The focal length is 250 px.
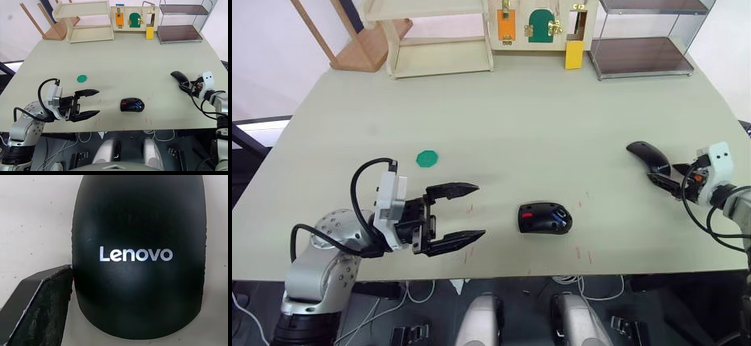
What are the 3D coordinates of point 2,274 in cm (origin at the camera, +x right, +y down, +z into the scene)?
(-5.0, 0.6, 11.5)

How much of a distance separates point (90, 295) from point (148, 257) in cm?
2.6

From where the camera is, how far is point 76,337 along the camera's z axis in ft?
0.327

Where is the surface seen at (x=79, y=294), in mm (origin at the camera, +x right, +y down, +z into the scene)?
(-13, 13, 97)

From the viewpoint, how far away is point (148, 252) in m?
0.086

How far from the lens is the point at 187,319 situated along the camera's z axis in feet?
0.302

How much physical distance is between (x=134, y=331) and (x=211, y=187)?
0.077 metres

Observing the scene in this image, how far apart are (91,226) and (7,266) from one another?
0.156 feet

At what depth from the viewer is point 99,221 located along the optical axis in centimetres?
9.5

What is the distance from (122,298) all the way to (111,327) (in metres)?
0.013

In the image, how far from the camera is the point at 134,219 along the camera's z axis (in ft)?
0.295

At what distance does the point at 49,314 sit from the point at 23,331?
0.015 metres

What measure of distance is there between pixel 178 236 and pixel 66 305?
0.049 meters

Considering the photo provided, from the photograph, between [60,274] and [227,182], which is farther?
[227,182]

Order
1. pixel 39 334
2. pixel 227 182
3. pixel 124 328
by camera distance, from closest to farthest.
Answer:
pixel 39 334 → pixel 124 328 → pixel 227 182

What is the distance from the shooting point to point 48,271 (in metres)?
0.091

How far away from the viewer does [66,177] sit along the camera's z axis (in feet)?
0.447

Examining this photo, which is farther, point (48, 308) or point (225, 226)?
point (225, 226)

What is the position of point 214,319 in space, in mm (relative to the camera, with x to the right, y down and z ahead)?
(39, 23, 93)

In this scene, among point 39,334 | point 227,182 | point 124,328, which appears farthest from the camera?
point 227,182

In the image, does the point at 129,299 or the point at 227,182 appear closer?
the point at 129,299

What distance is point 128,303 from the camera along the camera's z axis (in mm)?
86

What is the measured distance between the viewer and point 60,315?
0.088 m
